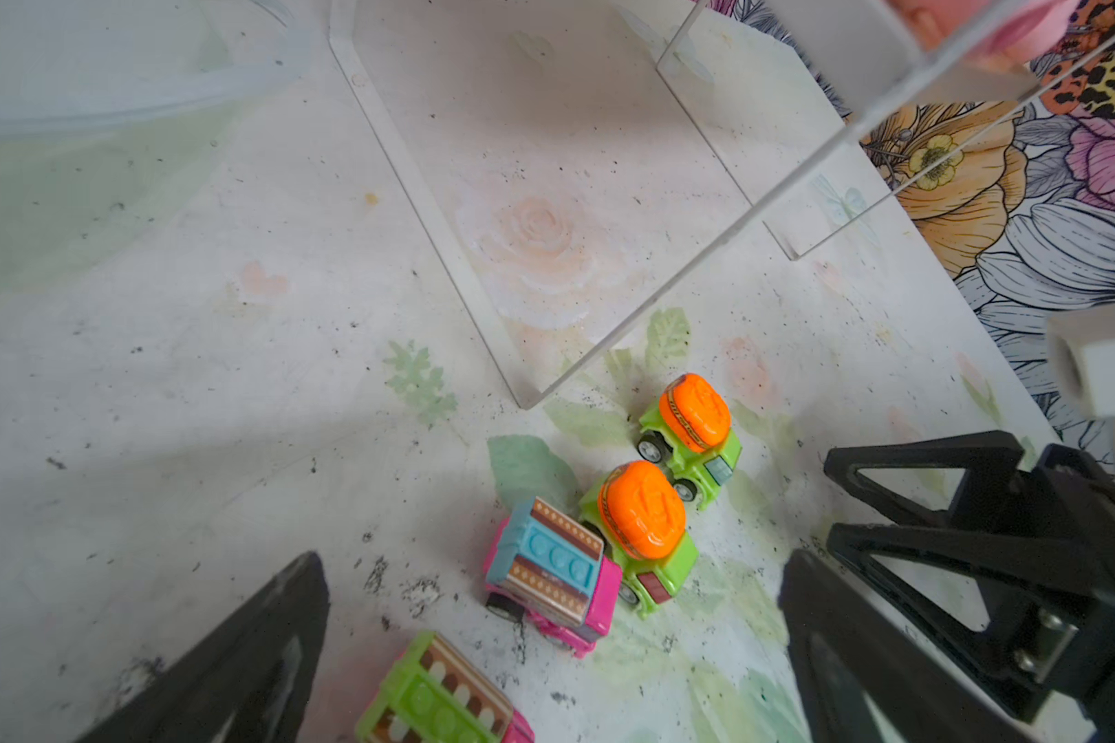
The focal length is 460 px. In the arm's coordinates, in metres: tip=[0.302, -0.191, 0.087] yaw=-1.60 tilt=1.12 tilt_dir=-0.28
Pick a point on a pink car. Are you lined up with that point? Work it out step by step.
Pink car: at (553, 580)
Going straight down, the gripper lands at: (444, 611)
Offset right in the image ≈ 0.024 m
Offset up in the image ≈ 0.007 m
Image right, in the arm's axes = (cos(yaw), sin(yaw)) = (cos(-1.60), sin(-1.60)) = (-0.029, -1.000)
Image up, in the arm's axes = (-sin(yaw), cos(yaw)) = (1.000, -0.029)
Move = offset right × image right + offset up × image up = 0.024 × (-0.029, -1.000) + 0.007 × (1.000, -0.029) = (0.006, -0.024) m
New position = tip + move = (0.302, -0.191) + (0.006, -0.024) = (0.308, -0.215) m
Length of the move = √(0.006² + (-0.024)²) = 0.025 m
Lined up (within 0.02 m)? 0.025 ≥ 0.02, so no
